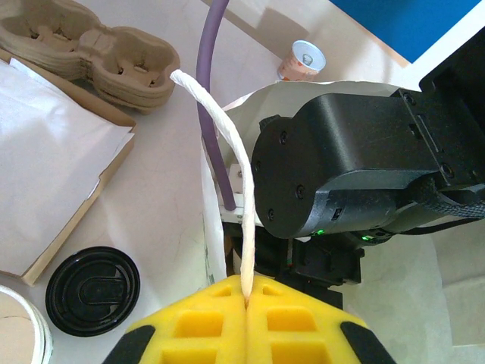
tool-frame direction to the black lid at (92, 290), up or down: down
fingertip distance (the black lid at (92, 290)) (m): 0.292
